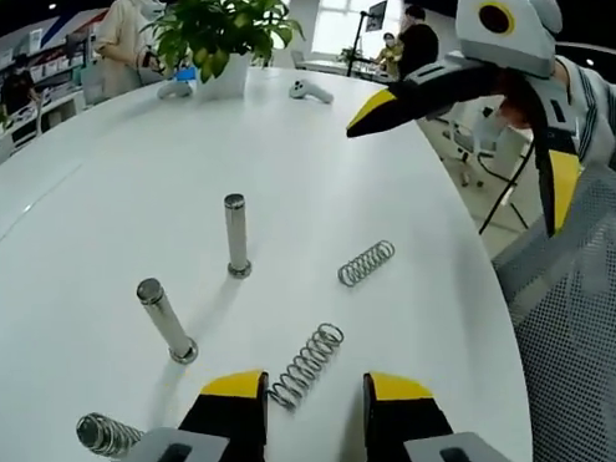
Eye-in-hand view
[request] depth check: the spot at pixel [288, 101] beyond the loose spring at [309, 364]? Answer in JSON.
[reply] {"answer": true}
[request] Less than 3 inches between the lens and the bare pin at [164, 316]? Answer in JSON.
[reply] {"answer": false}
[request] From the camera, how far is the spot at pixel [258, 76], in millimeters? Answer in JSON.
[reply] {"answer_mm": 1085}
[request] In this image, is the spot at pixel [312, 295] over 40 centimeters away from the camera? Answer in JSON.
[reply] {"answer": false}
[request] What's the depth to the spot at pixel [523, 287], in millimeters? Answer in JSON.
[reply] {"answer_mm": 193}
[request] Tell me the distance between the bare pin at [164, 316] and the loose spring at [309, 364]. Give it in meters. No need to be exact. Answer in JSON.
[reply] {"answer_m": 0.08}
